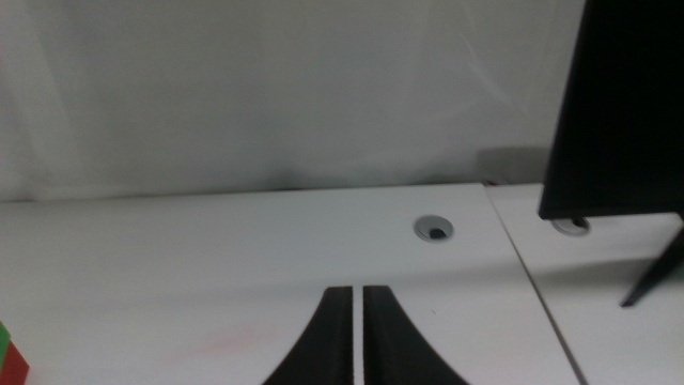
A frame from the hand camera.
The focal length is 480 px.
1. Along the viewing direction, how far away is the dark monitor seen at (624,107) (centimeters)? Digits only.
45.9
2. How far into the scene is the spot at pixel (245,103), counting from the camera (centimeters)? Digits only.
66.4
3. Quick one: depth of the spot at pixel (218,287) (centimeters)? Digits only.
58.7
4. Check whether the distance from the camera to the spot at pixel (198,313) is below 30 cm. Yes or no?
no
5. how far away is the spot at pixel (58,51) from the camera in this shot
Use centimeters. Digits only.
58.9
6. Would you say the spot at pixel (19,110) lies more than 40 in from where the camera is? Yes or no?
no
